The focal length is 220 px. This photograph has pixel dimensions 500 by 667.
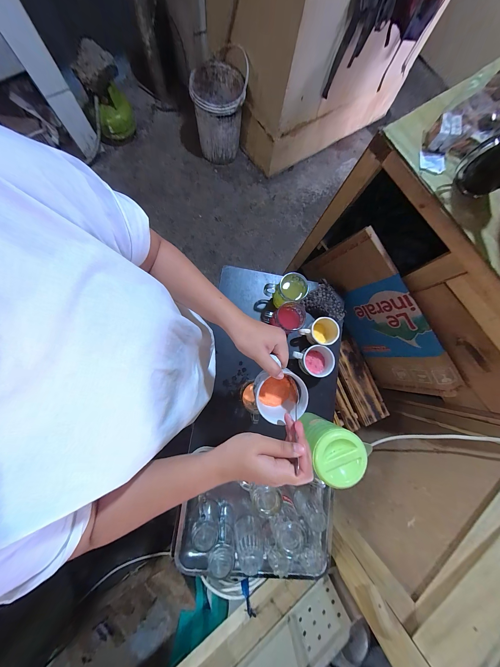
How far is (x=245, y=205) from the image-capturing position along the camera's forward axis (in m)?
1.441

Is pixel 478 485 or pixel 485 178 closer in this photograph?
pixel 485 178

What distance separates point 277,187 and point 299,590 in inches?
72.32

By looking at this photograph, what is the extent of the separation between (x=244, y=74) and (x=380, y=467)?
179.6 centimetres

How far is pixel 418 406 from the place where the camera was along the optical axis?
820mm

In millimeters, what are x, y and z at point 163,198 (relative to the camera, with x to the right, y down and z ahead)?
(-549, -849, 1392)

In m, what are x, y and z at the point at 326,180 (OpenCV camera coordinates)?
(0.513, -1.021, 1.471)

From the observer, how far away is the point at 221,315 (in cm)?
35.2

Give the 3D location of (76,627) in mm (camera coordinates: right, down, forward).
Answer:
(-674, 1139, 855)

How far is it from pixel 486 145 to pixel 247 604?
1.139m

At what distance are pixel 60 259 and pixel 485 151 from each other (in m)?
0.615

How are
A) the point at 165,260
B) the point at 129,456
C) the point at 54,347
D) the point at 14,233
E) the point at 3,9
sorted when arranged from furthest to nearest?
1. the point at 3,9
2. the point at 165,260
3. the point at 129,456
4. the point at 54,347
5. the point at 14,233

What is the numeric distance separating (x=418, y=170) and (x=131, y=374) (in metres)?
0.608

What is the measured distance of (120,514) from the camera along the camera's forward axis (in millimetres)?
289

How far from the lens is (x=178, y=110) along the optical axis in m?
1.423

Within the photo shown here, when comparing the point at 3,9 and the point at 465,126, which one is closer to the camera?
the point at 465,126

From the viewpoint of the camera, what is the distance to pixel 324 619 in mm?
527

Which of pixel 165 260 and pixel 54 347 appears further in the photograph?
pixel 165 260

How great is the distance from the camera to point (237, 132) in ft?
4.161

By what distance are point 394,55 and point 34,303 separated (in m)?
1.815

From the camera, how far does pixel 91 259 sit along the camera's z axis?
203 mm

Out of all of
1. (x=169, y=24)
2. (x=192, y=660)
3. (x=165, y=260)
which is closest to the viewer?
(x=165, y=260)

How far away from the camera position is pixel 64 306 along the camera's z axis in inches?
7.40
